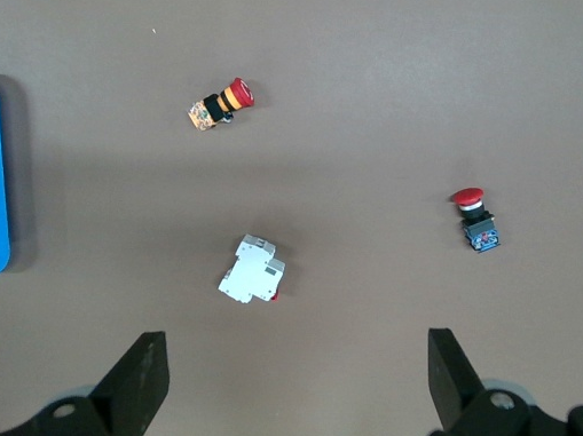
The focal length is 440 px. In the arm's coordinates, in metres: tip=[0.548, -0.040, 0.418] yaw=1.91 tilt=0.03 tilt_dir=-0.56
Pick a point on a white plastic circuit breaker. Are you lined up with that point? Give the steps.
White plastic circuit breaker: at (257, 272)
Going straight down, the gripper lands at: (322, 179)
Gap right in the image ≈ -0.085 m
Gap up in the image ≈ -0.115 m
Image right, in the arm's axes = (cos(yaw), sin(yaw)) = (cos(1.91), sin(1.91)) = (-0.333, 0.943)
Image up, in the arm's axes = (-sin(yaw), cos(yaw)) = (-0.943, -0.333)
Move = gap right × image right + gap up × image up = -0.085 × (-0.333, 0.943) + (-0.115) × (-0.943, -0.333) = (0.137, -0.042) m
Goal = tip + move = (0.548, -0.040) + (0.137, -0.042) = (0.685, -0.082) m
Length of the move = √(0.137² + (-0.042)²) = 0.143 m
Lined up (within 0.02 m)? 0.143 ≥ 0.02, so no
